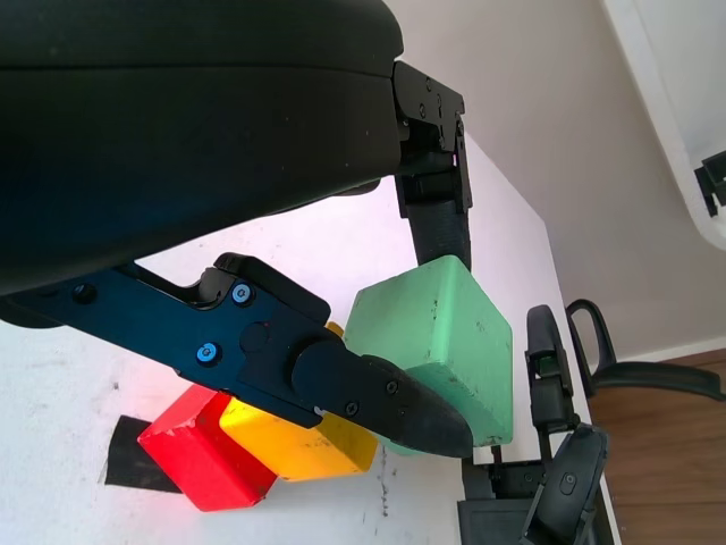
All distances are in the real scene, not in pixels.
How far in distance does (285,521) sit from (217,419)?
9.9 cm

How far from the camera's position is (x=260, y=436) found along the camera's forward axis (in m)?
0.163

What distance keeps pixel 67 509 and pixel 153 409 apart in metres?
0.047

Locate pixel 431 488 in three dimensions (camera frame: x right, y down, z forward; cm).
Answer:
(5.4, 16.9, 34.1)

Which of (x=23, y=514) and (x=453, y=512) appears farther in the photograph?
(x=453, y=512)

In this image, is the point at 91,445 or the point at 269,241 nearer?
the point at 91,445

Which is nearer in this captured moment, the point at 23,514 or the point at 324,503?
the point at 23,514

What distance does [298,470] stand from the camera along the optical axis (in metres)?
0.171

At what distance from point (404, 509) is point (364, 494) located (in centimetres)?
4.3

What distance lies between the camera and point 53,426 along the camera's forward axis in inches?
6.85

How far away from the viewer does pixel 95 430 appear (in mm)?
184

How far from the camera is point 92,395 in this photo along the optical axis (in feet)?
0.615

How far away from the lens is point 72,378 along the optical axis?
184 millimetres

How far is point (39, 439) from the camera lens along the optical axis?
0.169 metres

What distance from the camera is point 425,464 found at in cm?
34.6

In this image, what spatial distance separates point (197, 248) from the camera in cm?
25.6

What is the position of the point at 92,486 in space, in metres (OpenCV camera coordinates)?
(-0.108, 0.087, 0.177)

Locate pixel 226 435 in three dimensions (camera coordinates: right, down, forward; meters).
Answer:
(-0.053, 0.066, 0.174)

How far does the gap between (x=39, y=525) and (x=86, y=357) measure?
6.3cm

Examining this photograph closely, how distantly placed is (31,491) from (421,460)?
0.837ft

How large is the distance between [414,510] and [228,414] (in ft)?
0.687
